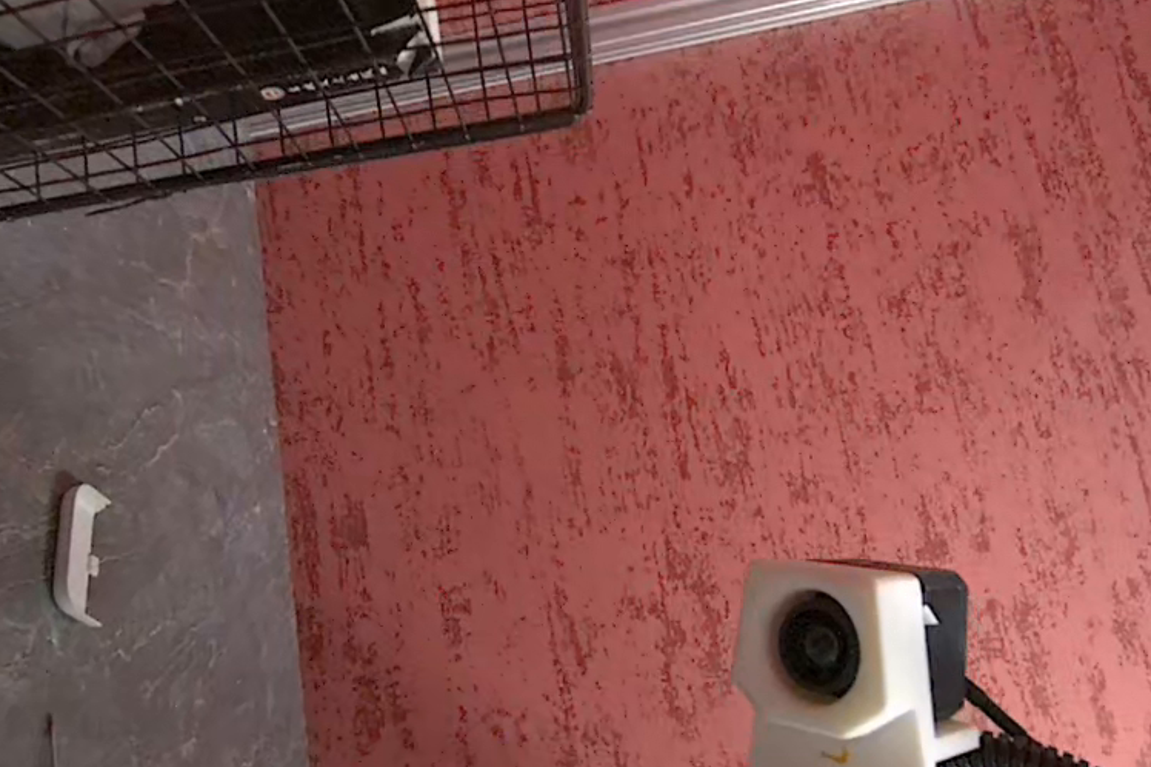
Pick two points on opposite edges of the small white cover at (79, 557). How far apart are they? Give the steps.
Actual size ≈ 5.5 cm
Opposite edges: (74, 619), (86, 484)
Size in pixels = √((86 − 74)² + (619 − 484)²) = 136 px
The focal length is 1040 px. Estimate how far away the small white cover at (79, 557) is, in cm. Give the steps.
Distance from the camera = focal length × actual size / size in pixels = 1040 × 5.5 / 136 = 42.1 cm
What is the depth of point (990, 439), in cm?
78.0
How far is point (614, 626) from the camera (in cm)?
78.9
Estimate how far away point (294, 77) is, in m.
0.260
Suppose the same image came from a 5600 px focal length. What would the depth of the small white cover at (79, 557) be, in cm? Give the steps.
Distance from the camera = focal length × actual size / size in pixels = 5600 × 5.5 / 136 = 226.5 cm
